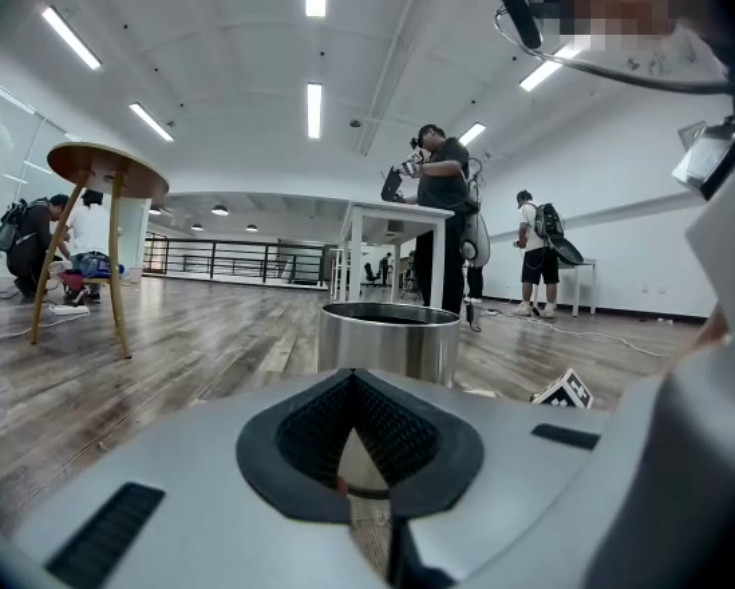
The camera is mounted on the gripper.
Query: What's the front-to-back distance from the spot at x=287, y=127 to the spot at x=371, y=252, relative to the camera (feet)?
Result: Roughly 9.0 feet.
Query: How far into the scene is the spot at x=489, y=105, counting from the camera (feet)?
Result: Looks like 7.6 feet.
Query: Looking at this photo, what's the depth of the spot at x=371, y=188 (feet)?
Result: About 14.4 feet.
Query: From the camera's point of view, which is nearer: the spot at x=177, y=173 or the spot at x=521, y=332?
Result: The closer one is the spot at x=521, y=332.
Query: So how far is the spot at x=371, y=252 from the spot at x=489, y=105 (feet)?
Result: My estimate is 15.0 feet.
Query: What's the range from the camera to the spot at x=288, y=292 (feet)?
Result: Around 11.1 feet.
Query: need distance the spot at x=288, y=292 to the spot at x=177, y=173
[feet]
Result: Somewhere around 13.8 feet.
